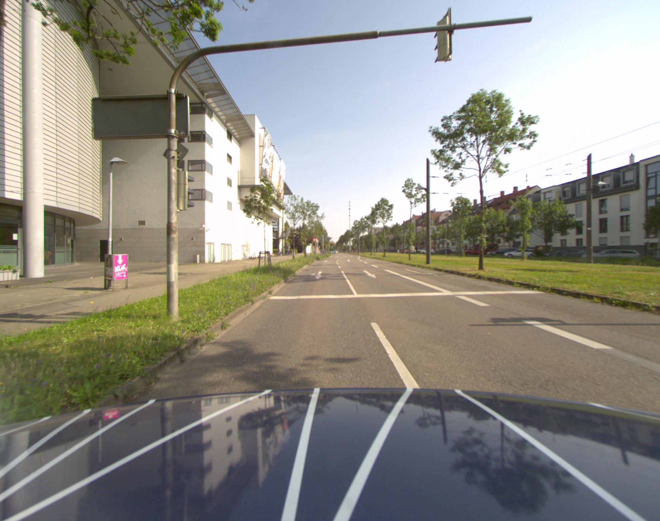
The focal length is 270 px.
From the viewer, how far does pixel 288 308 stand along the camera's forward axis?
789cm

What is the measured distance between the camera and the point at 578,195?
46.2 meters

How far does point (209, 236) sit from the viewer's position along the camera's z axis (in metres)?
27.3

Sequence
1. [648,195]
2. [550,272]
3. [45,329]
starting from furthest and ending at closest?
[648,195]
[550,272]
[45,329]

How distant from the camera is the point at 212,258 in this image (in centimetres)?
2822

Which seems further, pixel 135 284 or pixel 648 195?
pixel 648 195

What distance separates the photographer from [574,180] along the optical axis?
52713mm

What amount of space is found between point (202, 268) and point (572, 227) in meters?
46.3

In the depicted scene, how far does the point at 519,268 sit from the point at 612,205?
36918mm

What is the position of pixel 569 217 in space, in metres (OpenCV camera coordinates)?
(33.12, -6.04, 39.59)

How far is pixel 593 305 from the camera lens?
734 cm

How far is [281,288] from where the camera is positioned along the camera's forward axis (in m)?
11.9

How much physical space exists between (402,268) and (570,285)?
1055cm

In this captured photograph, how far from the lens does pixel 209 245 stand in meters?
27.4

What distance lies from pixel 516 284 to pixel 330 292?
6.89m

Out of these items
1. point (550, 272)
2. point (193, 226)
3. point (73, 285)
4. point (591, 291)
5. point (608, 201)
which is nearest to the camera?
point (591, 291)

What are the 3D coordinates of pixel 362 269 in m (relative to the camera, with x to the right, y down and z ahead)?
(2.36, 0.68, 20.70)

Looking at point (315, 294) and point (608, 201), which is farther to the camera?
point (608, 201)

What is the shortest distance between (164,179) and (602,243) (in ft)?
187

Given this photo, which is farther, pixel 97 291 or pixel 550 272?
pixel 550 272

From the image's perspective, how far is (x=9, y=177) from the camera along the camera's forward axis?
11392 mm

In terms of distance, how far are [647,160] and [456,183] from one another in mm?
38271

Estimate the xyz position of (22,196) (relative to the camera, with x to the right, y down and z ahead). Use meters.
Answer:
(-12.65, -2.64, 10.60)
